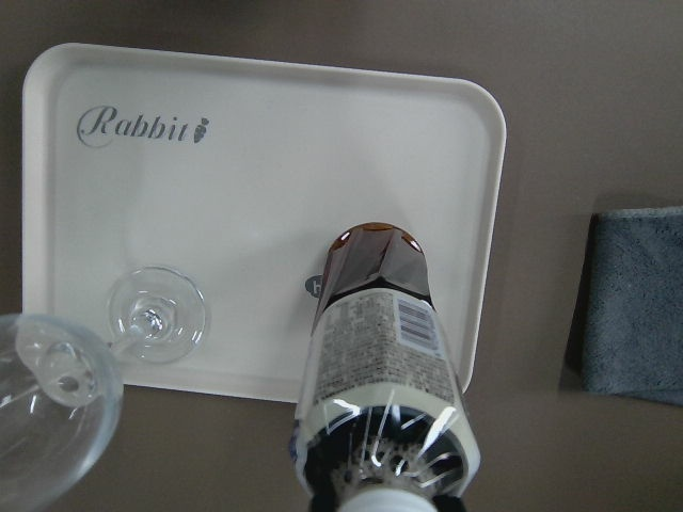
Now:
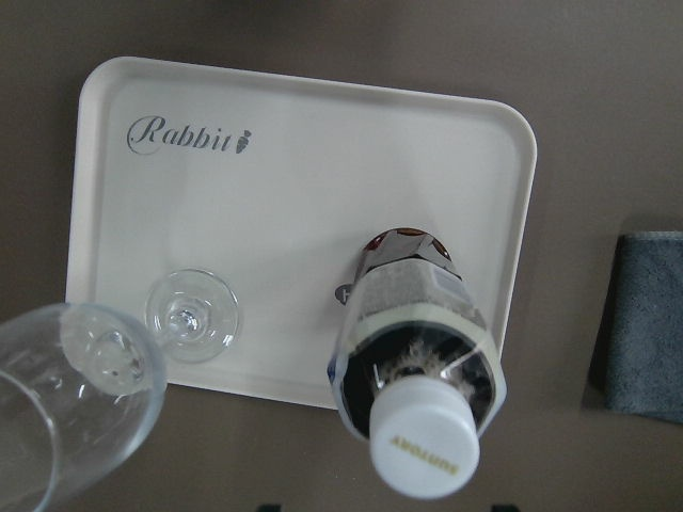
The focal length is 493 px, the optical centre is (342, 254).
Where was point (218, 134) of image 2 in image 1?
[174, 124]
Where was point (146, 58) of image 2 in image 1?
[92, 44]
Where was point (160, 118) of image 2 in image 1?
[111, 108]
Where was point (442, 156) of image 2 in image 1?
[410, 139]
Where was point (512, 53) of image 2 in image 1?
[479, 29]
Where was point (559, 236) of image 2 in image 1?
[532, 217]
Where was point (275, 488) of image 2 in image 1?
[254, 485]
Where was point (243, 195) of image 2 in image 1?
[204, 187]
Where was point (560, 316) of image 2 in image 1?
[535, 298]
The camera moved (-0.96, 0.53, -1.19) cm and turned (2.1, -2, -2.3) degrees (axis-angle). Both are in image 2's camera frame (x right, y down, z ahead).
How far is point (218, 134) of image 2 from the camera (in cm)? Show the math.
Same point in image 1: (174, 124)
Lens distortion: small
Without the rotation = (174, 124) rotated by (-2.1, 2, 2.3) degrees = (199, 138)
Parallax in x = 199 − 218 = -19 px
Pixels from centre = 199 − 342 = -143 px
Depth = (focal length × move right − pixels from centre × move ahead) / parallax = (493 × (-0.96) − (-143) × (-1.19)) / (-19) = (-473.28 − 170.17) / (-19) = -643.45 / (-19) = 33.9 cm
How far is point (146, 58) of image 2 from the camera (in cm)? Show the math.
Same point in image 1: (92, 44)
Lens distortion: small
Without the rotation = (92, 44) rotated by (-2.1, 2, 2.3) degrees = (125, 59)
Parallax in x = 125 − 146 = -21 px
Pixels from centre = 125 − 342 = -217 px
Depth = (focal length × move right − pixels from centre × move ahead) / parallax = (493 × (-0.96) − (-217) × (-1.19)) / (-21) = (-473.28 − 258.23) / (-21) = -731.51 / (-21) = 34.8 cm
